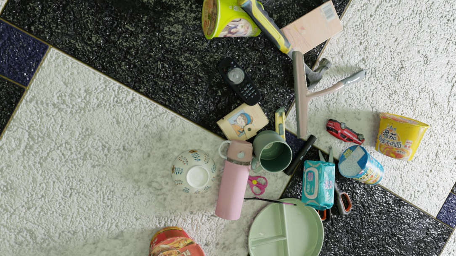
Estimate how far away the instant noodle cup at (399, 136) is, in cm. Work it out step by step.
Edge pixels: (379, 114), (429, 127)
Real size across the view ≈ 14.7 cm
Size in pixels = √((429 - 379)² + (127 - 114)²) = 52 px
Focal length ≈ 390 px
Depth = focal length · real size / size in pixels = 390 · 14.7 / 52 = 110.2 cm
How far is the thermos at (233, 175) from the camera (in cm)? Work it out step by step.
Edge pixels: (236, 140), (231, 220)
Real size across the view ≈ 20.3 cm
Size in pixels = √((236 - 231)² + (220 - 140)²) = 80 px
Depth = focal length · real size / size in pixels = 390 · 20.3 / 80 = 99.0 cm
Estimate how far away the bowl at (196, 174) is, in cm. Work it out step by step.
Edge pixels: (171, 171), (216, 171)
Real size across the view ≈ 11.3 cm
Size in pixels = 216 - 171 = 45 px
Depth = focal length · real size / size in pixels = 390 · 11.3 / 45 = 97.9 cm
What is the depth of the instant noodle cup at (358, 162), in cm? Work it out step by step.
Edge pixels: (343, 151), (377, 183)
Real size across the view ≈ 13.3 cm
Size in pixels = √((377 - 343)² + (183 - 151)²) = 47 px
Depth = focal length · real size / size in pixels = 390 · 13.3 / 47 = 110.4 cm
